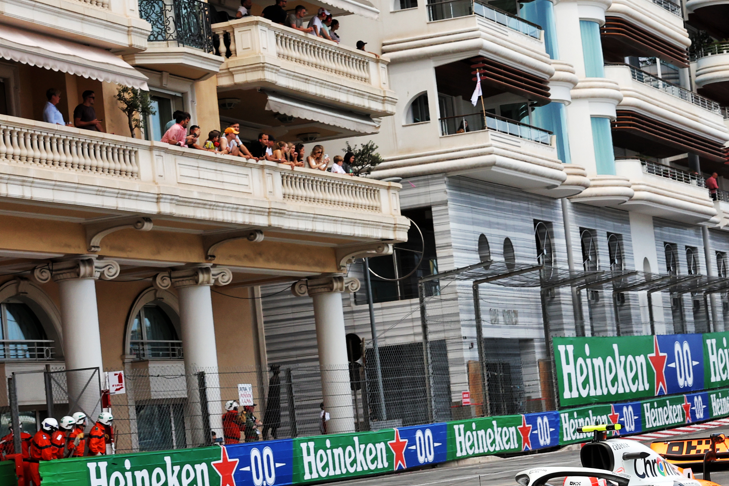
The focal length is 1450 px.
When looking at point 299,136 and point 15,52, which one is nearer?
point 15,52

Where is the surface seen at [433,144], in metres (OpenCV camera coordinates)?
(1.82, -2.60, 38.15)

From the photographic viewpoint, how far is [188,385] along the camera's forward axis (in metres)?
26.3

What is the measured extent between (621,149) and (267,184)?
25908mm

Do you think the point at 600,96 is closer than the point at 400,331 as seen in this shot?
No

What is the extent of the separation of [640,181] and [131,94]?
908 inches

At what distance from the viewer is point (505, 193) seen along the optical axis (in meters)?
40.6

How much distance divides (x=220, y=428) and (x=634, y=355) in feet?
54.4

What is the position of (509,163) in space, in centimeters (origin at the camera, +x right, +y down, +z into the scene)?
(381, -208, 3807)

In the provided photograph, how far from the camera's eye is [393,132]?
3883 centimetres

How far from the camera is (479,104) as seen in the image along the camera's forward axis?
138ft

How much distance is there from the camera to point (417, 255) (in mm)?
38169

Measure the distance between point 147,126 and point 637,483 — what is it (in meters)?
19.7

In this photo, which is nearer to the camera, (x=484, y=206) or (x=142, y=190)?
(x=142, y=190)

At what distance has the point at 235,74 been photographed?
30.7m

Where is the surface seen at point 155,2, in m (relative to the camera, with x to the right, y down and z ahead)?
(-4.03, -4.65, 28.27)

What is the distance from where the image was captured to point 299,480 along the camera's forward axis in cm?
2667

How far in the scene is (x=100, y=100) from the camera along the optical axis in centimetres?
2782

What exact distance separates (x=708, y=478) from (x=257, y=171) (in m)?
18.7

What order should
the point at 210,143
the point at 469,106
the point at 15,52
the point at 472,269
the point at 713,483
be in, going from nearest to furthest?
the point at 713,483
the point at 15,52
the point at 210,143
the point at 472,269
the point at 469,106

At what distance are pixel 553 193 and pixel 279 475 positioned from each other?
734 inches

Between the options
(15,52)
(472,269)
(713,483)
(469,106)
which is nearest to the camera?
(713,483)

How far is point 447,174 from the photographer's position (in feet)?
124
